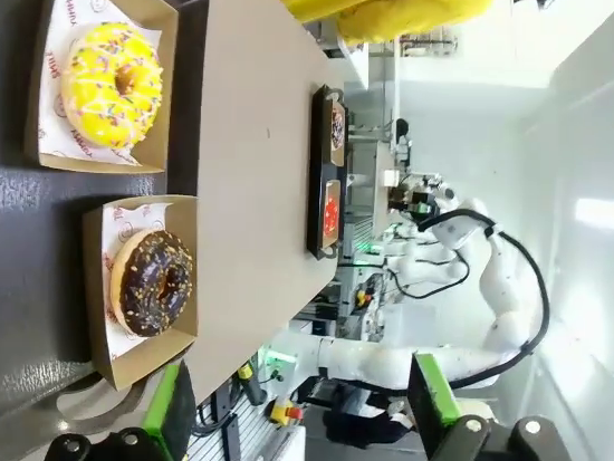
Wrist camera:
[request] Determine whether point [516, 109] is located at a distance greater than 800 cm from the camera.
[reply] no
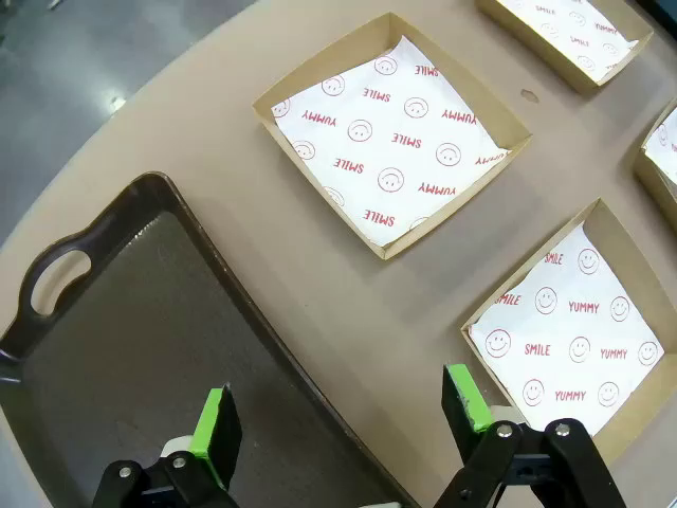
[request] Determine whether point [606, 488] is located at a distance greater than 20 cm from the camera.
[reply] no
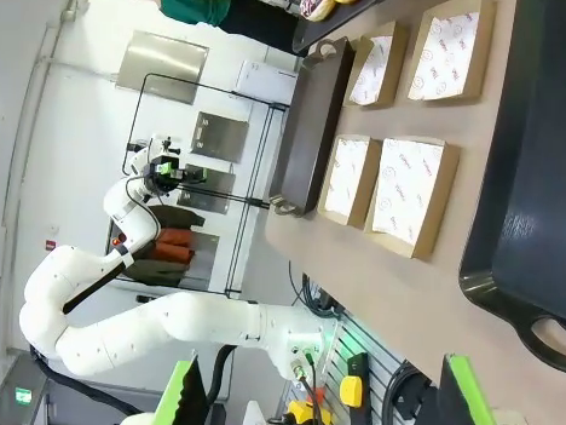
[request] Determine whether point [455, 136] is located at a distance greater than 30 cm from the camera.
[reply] yes
